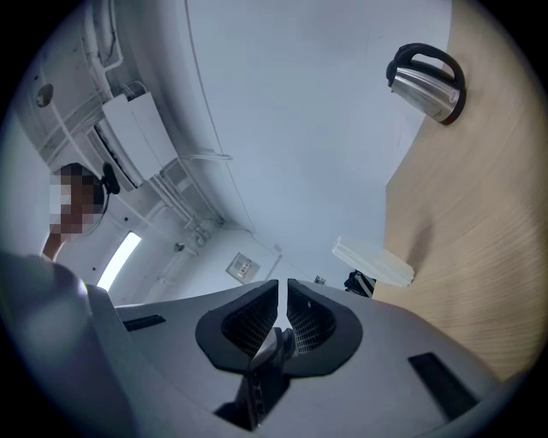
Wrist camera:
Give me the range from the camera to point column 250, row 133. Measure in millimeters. 804 millimeters
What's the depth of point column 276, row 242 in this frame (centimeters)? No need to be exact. 220 centimeters
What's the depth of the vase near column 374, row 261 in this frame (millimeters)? 226 millimeters
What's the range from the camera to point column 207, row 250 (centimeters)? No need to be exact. 244 centimeters
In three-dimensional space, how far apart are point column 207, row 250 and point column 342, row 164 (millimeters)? 2743 millimeters
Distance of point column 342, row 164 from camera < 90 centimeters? yes
